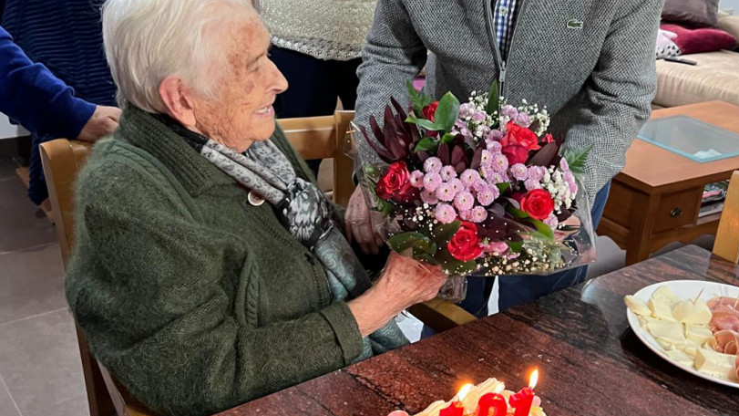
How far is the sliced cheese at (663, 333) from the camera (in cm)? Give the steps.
Edges: (645, 330), (683, 330)
True span ≈ 5.9 cm
Span in the image = 683 − 645 = 38 px
Focal length ≈ 750 px
Distance = focal length × true span ÷ span in the image = 750 × 5.9 ÷ 38 = 116.4 cm
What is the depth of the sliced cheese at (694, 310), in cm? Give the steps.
Edges: (673, 309), (711, 314)
True span ≈ 6.3 cm
Span in the image = √((711 − 673)² + (314 − 309)²) = 38 px
Distance = focal length × true span ÷ span in the image = 750 × 6.3 ÷ 38 = 124.3 cm
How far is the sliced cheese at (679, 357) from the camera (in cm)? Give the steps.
Edges: (666, 350), (692, 365)
True span ≈ 4.5 cm
Span in the image = √((692 − 666)² + (365 − 350)²) = 30 px
Distance = focal length × true span ÷ span in the image = 750 × 4.5 ÷ 30 = 112.5 cm
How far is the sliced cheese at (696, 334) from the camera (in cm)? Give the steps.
Edges: (684, 335), (712, 335)
True span ≈ 4.5 cm
Span in the image = 712 − 684 = 28 px
Distance = focal length × true span ÷ span in the image = 750 × 4.5 ÷ 28 = 120.5 cm
